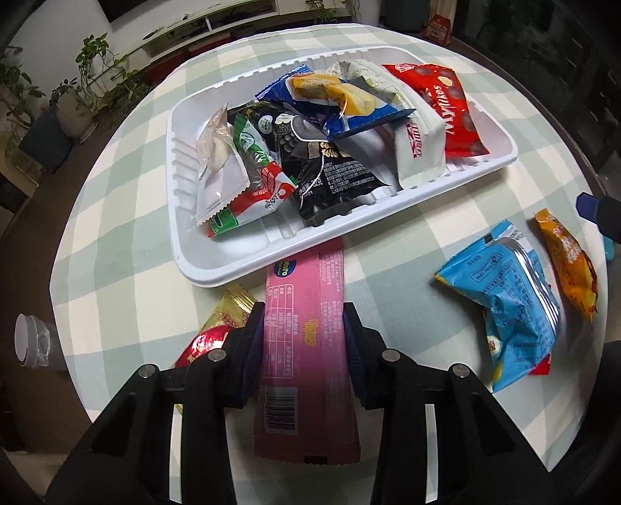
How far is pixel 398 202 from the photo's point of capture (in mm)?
126

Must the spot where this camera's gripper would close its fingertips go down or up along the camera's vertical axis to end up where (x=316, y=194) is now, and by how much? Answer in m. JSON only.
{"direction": "up", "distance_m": 0.066}

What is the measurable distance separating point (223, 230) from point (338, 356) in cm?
10.8

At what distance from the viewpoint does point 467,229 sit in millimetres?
147

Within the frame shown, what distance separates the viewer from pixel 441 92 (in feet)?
0.48

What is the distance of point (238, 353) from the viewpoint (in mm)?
80

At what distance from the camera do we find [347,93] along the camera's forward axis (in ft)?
0.42

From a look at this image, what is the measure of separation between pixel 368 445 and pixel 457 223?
0.534ft

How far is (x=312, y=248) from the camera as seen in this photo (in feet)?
0.45

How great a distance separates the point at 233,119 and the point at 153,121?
0.18 meters

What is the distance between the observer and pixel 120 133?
25.0cm

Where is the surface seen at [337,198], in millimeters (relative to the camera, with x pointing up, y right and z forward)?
(29, 19, 135)

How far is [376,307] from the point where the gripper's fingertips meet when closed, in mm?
44

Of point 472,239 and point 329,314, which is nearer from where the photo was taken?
point 329,314

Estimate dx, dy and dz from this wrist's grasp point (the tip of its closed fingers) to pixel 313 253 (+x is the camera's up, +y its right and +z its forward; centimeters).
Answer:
(3.3, 0.6, 0.4)

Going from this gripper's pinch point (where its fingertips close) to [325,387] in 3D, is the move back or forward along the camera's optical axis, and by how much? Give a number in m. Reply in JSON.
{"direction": "back", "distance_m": 0.043}

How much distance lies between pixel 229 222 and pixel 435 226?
0.14m

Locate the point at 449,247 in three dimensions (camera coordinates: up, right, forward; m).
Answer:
(0.001, 0.101, 0.144)

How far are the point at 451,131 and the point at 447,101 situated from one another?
0.03 metres

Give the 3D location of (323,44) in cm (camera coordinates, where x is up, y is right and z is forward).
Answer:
(32.0, 3.1, 27.2)

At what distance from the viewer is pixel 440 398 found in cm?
6.0

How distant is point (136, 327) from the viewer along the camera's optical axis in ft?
0.48

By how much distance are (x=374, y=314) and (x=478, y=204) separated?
126 mm

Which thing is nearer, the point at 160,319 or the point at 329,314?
the point at 329,314

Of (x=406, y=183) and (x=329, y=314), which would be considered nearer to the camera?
(x=329, y=314)
